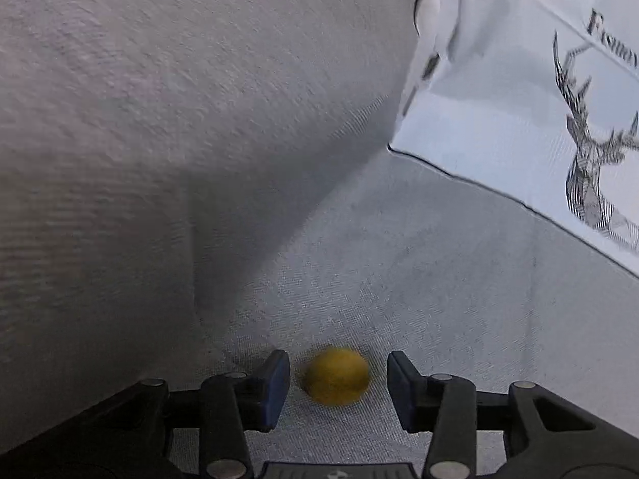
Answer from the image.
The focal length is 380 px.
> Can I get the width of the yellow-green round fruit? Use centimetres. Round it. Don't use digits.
Three centimetres
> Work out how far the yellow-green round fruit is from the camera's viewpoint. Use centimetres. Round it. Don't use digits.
Sixteen centimetres
